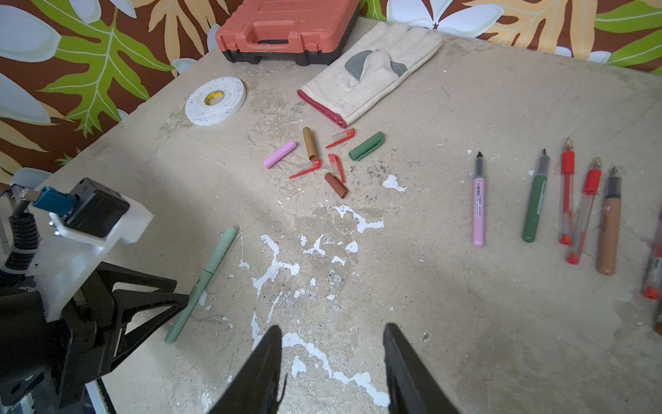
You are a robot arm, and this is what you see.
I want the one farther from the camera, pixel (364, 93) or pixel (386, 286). Pixel (364, 93) is more distant.
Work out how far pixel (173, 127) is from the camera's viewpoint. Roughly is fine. Close to 45 centimetres.
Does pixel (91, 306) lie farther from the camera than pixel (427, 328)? No
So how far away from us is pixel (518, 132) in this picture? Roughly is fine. That's 31 centimetres.
